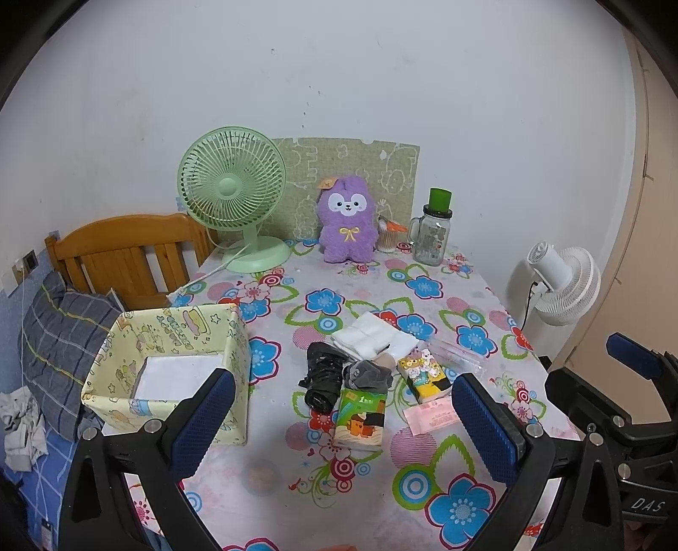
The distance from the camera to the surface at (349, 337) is 37 centimeters.
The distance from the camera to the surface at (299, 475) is 22 centimeters.
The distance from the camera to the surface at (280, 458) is 23 centimeters.
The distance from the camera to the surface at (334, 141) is 60 centimeters.
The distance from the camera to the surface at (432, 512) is 17 centimeters.
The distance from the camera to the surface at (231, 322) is 29 centimeters.
